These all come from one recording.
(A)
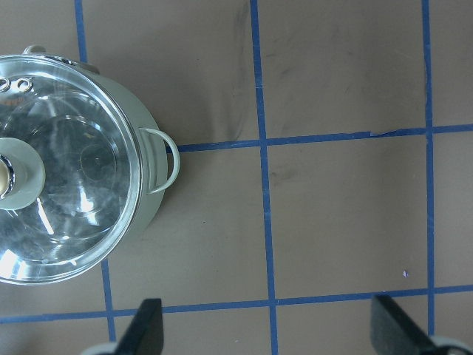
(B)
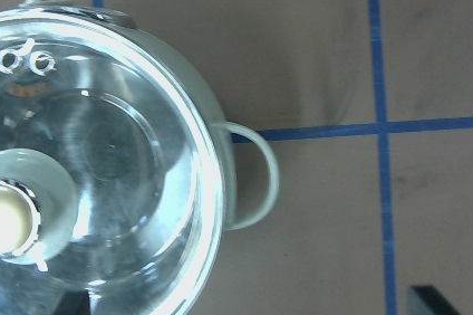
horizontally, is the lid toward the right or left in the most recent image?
Left.
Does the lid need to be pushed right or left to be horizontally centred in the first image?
Right.
